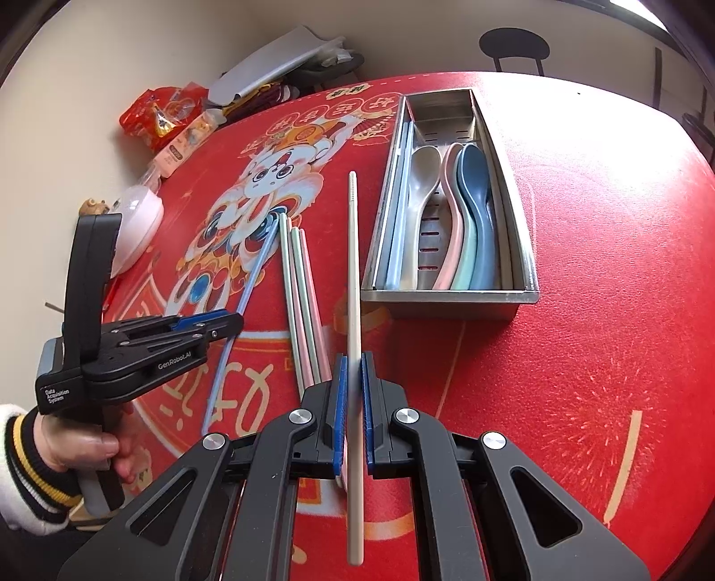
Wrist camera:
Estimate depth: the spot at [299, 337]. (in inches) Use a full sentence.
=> Relative to the camera, the spot at [299, 337] sits at a depth of 7.9 in.
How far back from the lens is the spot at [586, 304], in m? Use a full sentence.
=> The range from the camera to the spot at [586, 304] is 0.134 m.
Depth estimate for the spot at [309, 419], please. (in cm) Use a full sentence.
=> The spot at [309, 419] has a depth from the camera of 7.6 cm.
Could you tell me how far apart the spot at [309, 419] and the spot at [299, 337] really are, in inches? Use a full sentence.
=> Between the spot at [309, 419] and the spot at [299, 337], the distance is 5.0 in.
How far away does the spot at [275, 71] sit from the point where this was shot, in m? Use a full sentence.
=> From the lens, the spot at [275, 71] is about 0.705 m away.
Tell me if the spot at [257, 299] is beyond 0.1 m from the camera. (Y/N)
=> Y
